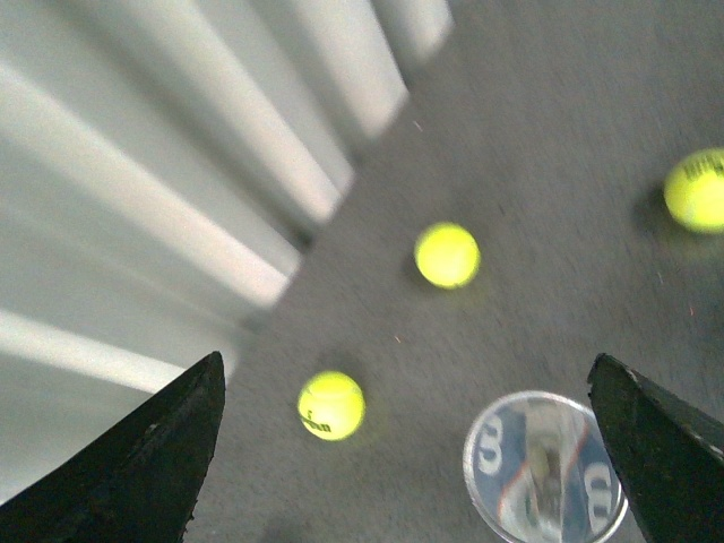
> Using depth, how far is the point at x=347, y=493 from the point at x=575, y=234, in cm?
38.5
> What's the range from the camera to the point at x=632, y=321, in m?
0.445
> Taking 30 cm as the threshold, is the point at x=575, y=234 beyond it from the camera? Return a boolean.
True
